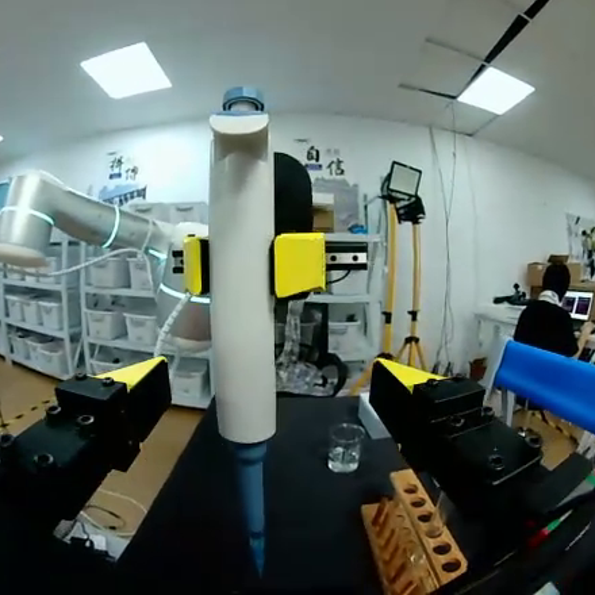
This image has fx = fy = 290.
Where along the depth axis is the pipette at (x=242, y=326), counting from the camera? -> 9.8 cm from the camera.
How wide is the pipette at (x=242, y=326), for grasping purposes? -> I'd put it at 2.3 cm.
